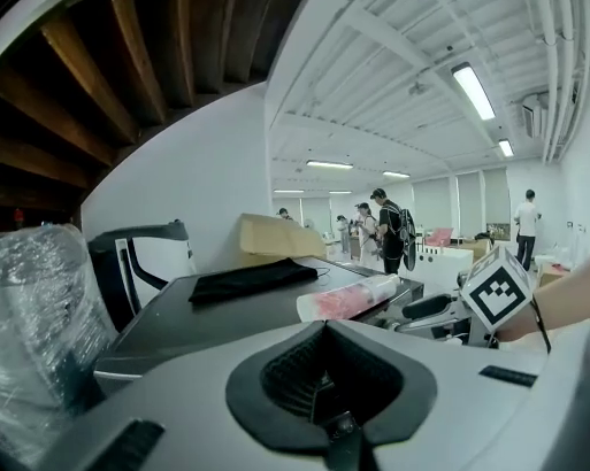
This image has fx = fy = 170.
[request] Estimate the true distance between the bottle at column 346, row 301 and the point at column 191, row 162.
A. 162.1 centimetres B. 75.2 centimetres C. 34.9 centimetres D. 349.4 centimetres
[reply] A.
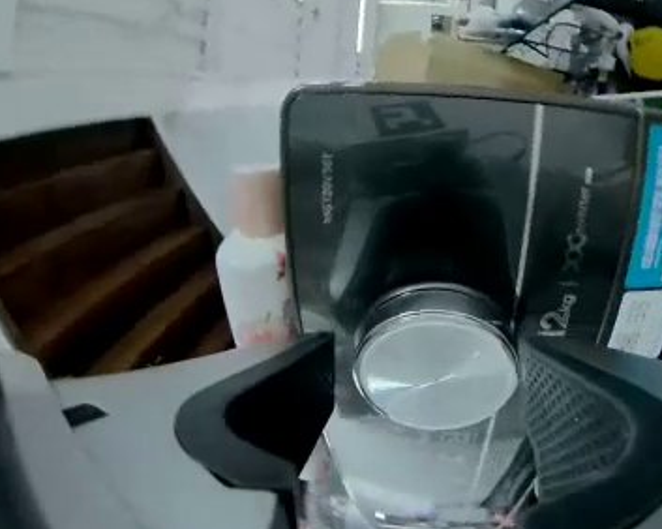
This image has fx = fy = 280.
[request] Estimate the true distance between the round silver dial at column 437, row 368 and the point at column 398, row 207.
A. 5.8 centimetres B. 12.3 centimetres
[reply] A.
